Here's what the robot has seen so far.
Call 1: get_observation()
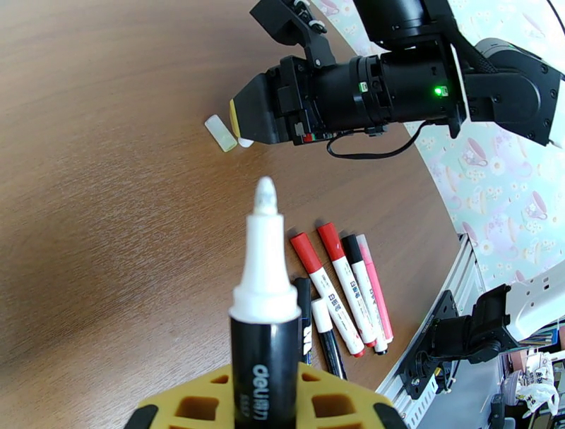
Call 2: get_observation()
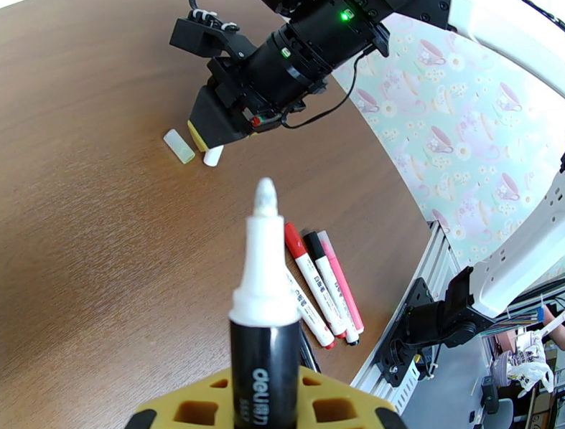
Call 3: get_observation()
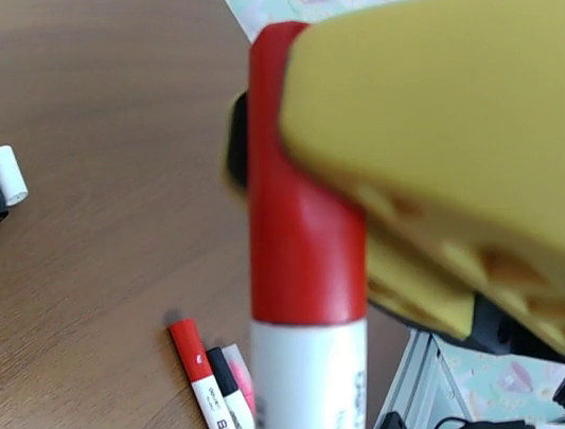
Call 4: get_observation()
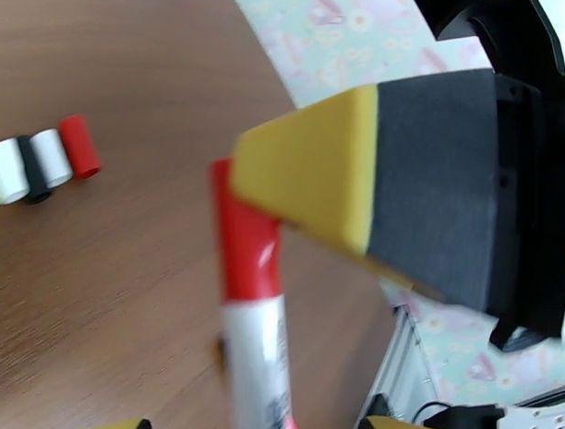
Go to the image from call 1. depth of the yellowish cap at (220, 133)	269mm
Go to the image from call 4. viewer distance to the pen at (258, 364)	94mm
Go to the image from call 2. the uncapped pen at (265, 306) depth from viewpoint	56mm
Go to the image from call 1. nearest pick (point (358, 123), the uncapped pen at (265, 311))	the uncapped pen at (265, 311)
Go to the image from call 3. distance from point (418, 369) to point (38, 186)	481mm
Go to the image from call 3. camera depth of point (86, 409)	199mm
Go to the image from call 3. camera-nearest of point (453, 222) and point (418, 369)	point (453, 222)
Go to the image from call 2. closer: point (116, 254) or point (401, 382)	point (116, 254)
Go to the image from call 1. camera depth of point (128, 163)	224mm
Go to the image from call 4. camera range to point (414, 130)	72mm
